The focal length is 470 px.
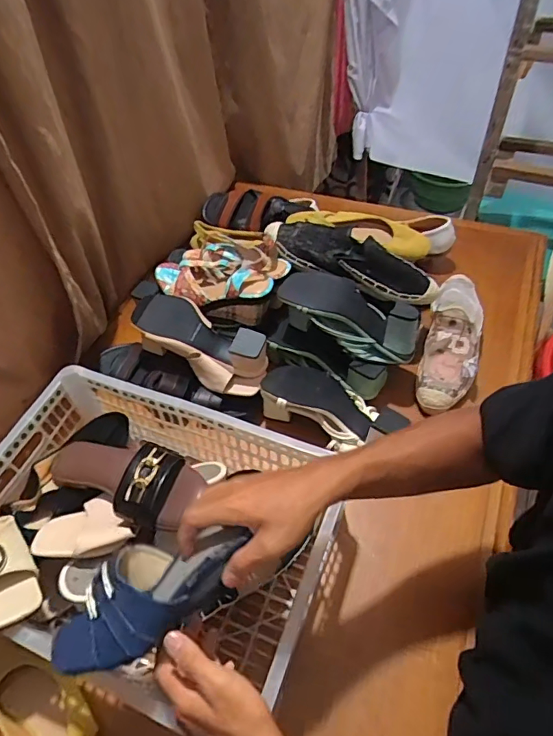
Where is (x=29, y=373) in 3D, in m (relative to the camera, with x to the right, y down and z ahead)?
(-0.398, 0.009, 0.762)

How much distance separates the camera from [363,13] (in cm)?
88.6

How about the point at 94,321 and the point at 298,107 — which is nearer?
the point at 94,321

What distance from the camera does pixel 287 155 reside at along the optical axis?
46.68 inches

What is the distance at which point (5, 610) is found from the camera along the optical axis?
1.582ft

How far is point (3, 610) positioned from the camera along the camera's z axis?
0.482 meters

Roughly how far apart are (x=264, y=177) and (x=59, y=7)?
0.712 metres

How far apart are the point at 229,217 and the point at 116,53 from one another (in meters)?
0.372

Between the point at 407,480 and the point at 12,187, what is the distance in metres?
0.597

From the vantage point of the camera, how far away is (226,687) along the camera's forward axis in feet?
1.221

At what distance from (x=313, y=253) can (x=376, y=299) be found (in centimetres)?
13.1

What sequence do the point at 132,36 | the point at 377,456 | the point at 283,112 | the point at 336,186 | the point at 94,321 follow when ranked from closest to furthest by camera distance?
the point at 377,456
the point at 132,36
the point at 94,321
the point at 283,112
the point at 336,186

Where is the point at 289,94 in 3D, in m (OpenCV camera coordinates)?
(0.028, -0.574, 0.991)

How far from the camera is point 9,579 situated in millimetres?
506

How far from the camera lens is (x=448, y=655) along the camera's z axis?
56.5 centimetres

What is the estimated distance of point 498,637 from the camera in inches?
15.06

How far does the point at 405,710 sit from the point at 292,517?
308 millimetres

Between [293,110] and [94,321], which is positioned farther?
[293,110]

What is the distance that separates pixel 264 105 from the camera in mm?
990

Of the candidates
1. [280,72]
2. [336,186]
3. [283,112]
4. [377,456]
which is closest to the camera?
[377,456]

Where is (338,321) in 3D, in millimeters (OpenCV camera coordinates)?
(93, -70, 710)

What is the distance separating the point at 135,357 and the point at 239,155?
0.653 metres

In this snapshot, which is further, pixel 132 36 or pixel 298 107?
pixel 298 107
